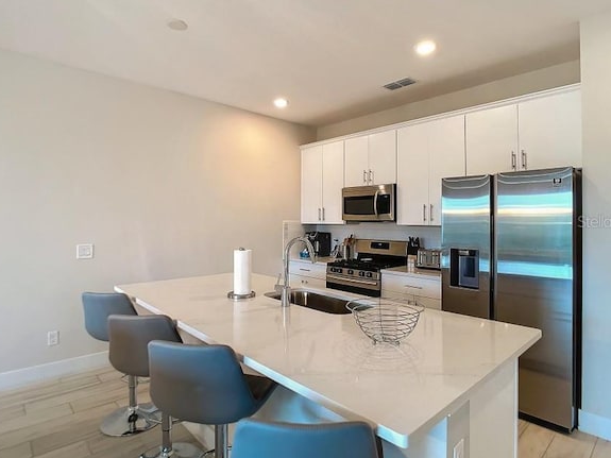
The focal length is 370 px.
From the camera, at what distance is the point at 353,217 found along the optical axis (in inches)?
170

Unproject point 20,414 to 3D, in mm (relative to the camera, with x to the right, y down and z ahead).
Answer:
(-2037, 1329, 2659)

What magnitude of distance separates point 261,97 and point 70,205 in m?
2.17

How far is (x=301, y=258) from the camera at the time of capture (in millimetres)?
4807

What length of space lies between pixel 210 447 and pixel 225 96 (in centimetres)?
330

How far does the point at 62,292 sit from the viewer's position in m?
3.30

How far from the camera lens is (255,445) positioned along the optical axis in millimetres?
916

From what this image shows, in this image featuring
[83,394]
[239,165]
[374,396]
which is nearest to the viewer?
[374,396]

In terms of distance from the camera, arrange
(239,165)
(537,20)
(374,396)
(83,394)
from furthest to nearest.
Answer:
(239,165) → (83,394) → (537,20) → (374,396)

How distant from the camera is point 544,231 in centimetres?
245

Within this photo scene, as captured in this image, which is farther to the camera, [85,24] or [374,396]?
[85,24]

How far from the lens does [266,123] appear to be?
474 centimetres

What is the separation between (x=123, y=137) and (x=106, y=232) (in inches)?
36.9

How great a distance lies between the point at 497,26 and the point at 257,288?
8.21ft

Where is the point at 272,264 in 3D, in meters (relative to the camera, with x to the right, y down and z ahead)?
(-0.43, 0.46, 4.85)

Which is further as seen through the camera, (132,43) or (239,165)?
(239,165)

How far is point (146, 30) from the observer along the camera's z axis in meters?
2.60

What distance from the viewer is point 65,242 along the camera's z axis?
10.8 ft

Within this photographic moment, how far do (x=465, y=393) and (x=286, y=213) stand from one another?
160 inches

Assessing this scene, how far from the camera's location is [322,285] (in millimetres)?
4405

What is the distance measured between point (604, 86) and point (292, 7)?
82.3 inches

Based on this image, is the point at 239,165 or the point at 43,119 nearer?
the point at 43,119

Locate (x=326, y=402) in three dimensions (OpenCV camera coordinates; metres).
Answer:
(0.06, 0.48, 1.02)
